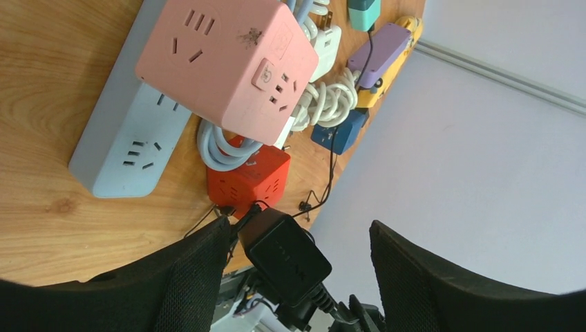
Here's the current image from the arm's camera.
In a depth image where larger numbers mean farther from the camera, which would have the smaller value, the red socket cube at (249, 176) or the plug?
The plug
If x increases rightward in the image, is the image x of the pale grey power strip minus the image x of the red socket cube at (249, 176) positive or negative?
Negative
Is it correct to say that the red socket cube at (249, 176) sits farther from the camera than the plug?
Yes
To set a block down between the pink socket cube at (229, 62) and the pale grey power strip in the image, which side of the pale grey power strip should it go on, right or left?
Right
